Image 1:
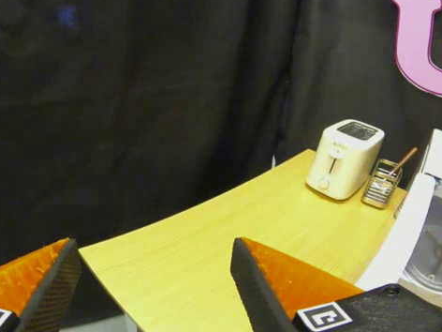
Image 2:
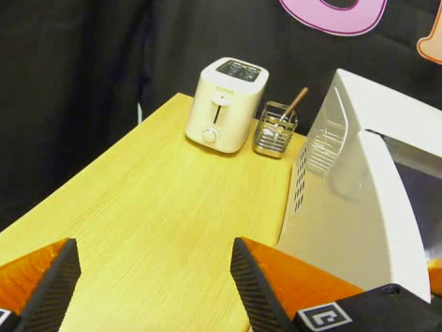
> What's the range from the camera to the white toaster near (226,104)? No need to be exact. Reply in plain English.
The depth of the white toaster near (226,104) is 536mm.
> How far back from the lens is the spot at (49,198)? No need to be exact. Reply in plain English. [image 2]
The scene depth at the spot at (49,198) is 374mm.
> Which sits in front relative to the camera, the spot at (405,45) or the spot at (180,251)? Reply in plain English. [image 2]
Comparing how far the spot at (405,45) and the spot at (180,251) are from the camera, the nearer is the spot at (180,251).
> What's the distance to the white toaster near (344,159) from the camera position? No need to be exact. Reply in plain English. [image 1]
From the lens, the white toaster near (344,159) is about 626mm away.
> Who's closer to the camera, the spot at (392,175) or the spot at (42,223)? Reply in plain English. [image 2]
In the comparison between the spot at (392,175) and the spot at (42,223), the closer to the camera is the spot at (392,175).
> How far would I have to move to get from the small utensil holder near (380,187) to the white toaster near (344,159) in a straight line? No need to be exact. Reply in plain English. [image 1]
Between the small utensil holder near (380,187) and the white toaster near (344,159), the distance is 144mm.
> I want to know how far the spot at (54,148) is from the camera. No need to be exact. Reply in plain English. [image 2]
Along the camera's viewing axis, the spot at (54,148) is 529mm out.
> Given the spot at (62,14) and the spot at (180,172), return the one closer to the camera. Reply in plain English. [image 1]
Of the spot at (62,14) and the spot at (180,172), the shallower in depth is the spot at (62,14).
